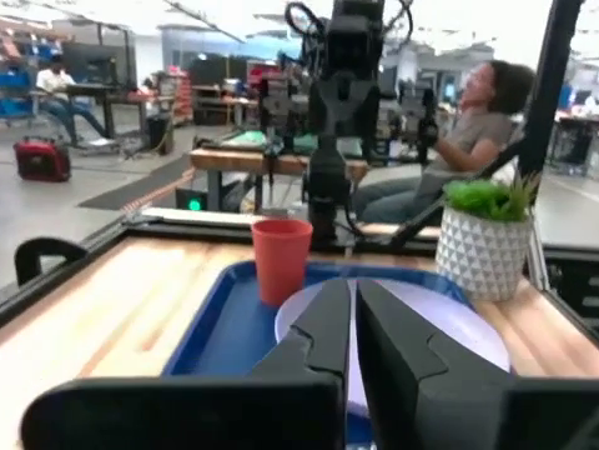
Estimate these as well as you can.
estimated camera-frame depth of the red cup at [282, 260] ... 51.9 centimeters
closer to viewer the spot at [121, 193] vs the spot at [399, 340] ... the spot at [399, 340]
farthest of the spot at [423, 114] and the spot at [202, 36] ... the spot at [202, 36]
